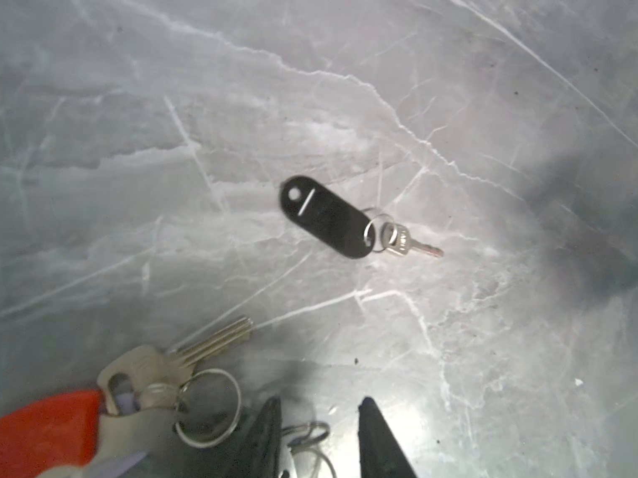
- If the robot clears objects from right to left in the image, which does it pick first, the pale lilac tag at pixel 127,401 or the black tag at pixel 324,218?
(A) the pale lilac tag
(B) the black tag
- B
- A robot computes the horizontal offset from the pale metal key at pixel 196,348 to the black tag at pixel 324,218 in image pixels, with x increasing rightward. Is that offset positive or negative?
(A) negative
(B) positive
- B
- Scanning the photo from top to bottom, do you reach the black tag at pixel 324,218 after the pale metal key at pixel 196,348?
(A) yes
(B) no
- B
- If rows were numbered upward starting from the bottom edge, which of the pale lilac tag at pixel 127,401 or the black tag at pixel 324,218 would be in a higher-numbered row?
(A) the pale lilac tag
(B) the black tag
- B
